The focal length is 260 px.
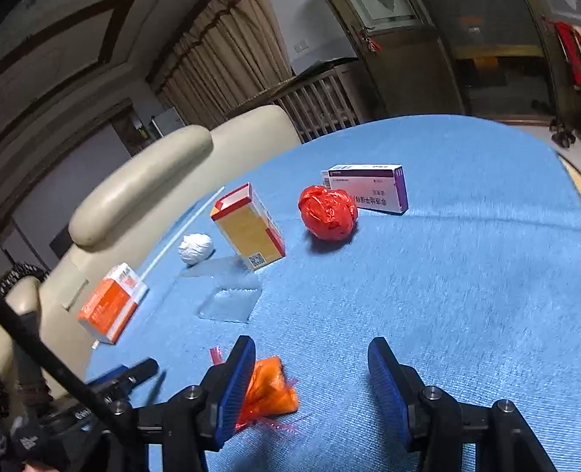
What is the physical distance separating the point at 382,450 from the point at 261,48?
3346mm

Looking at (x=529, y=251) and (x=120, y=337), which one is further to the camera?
(x=120, y=337)

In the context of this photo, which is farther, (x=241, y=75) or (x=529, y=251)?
(x=241, y=75)

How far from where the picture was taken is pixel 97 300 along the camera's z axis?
0.349 meters

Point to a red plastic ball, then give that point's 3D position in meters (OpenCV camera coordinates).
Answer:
[327,212], at (0.033, -0.022, 0.238)

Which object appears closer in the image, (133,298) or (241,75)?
(133,298)

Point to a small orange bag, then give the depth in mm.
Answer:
(270, 388), 137 mm

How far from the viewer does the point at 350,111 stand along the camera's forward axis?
1913mm

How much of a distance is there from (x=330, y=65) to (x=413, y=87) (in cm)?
65.1

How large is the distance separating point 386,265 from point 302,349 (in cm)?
9.5

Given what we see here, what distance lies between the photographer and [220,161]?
2.728 feet

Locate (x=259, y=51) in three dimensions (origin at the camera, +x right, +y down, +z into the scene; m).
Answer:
(-0.391, -2.179, 2.524)

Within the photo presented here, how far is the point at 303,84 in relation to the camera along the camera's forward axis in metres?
1.934

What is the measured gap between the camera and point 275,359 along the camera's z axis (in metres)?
0.156

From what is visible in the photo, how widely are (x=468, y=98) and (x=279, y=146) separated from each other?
209.2 centimetres

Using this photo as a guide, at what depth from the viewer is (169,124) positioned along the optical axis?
385.5 cm

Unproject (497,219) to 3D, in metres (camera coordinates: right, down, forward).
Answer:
(0.177, -0.021, 0.177)

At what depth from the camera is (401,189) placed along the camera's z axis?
9.48 inches

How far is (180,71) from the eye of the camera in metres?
3.223
